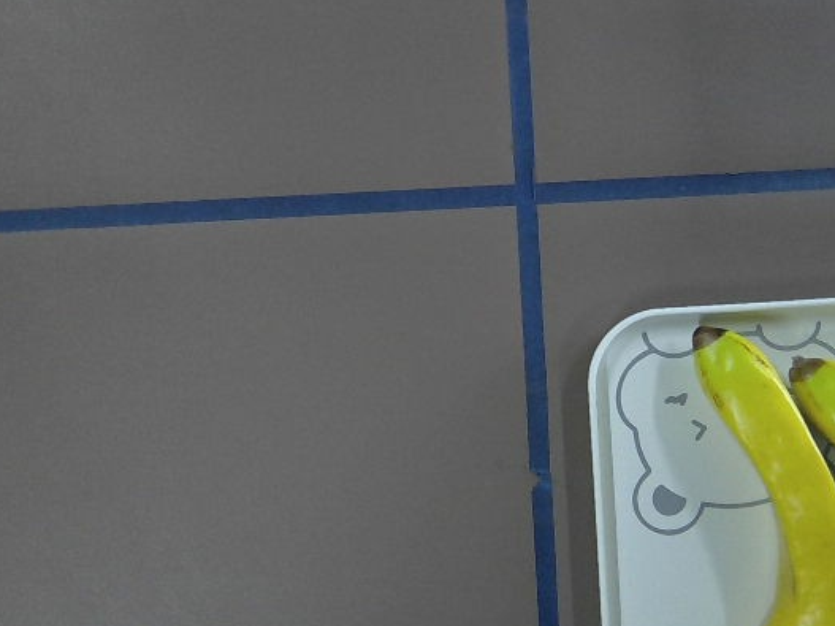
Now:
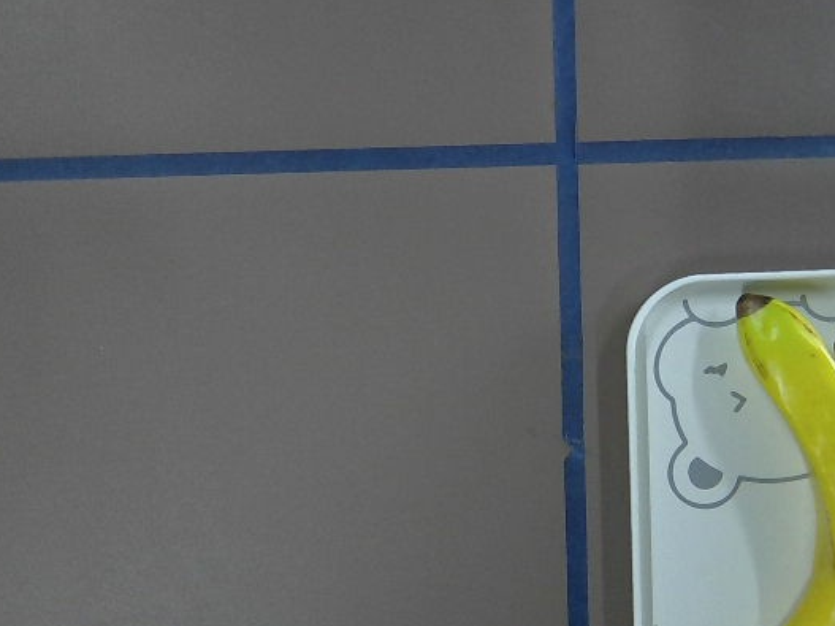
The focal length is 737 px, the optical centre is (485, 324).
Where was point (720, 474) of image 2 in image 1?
[683, 501]
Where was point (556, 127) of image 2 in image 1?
[515, 169]
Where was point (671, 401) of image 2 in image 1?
[633, 431]
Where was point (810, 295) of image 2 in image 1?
[765, 325]
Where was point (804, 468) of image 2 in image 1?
[764, 493]
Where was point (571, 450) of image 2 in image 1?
[538, 481]
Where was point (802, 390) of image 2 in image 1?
[756, 419]
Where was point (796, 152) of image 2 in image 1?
[747, 189]
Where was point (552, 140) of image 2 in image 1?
[511, 182]
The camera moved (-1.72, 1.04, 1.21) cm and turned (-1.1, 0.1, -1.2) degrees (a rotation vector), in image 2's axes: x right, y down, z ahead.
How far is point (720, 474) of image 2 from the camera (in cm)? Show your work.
Match in image 1: (683, 501)
Lens distortion: small
With the camera's turn undone = (683, 501) rotated by (1.1, -0.1, 1.2) degrees = (677, 490)
Disparity in x = 677 - 720 = -43 px
Pixels from centre = 677 - 485 = 192 px
Depth = (focal length * move right - pixels from centre * move ahead) / disparity = (737 * (-1.72) - 192 * 1.21) / (-43) = (-1267.64 - 232.32) / (-43) = -1499.96 / (-43) = 34.9 cm
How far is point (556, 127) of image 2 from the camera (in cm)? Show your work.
Match in image 1: (515, 169)
Lens distortion: small
With the camera's turn undone = (515, 169) rotated by (1.1, -0.1, 1.2) degrees = (517, 155)
Disparity in x = 517 - 556 = -39 px
Pixels from centre = 517 - 485 = 32 px
Depth = (focal length * move right - pixels from centre * move ahead) / disparity = (737 * (-1.72) - 32 * 1.21) / (-39) = (-1267.64 - 38.72) / (-39) = -1306.36 / (-39) = 33.5 cm
